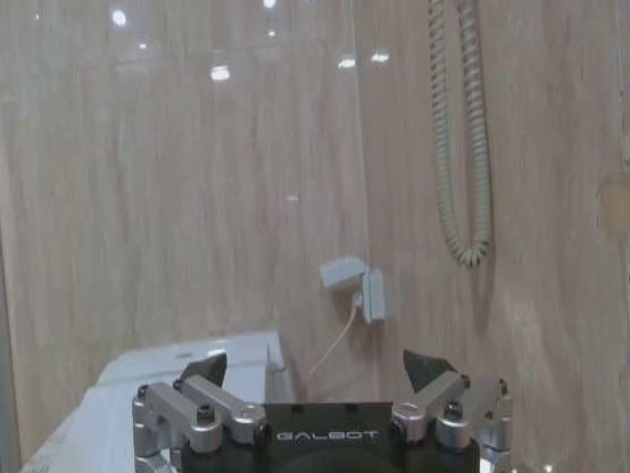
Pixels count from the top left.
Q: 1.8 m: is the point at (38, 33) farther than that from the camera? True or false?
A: false
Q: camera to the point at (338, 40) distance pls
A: 1.045 m
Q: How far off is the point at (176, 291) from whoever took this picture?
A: 0.990 m
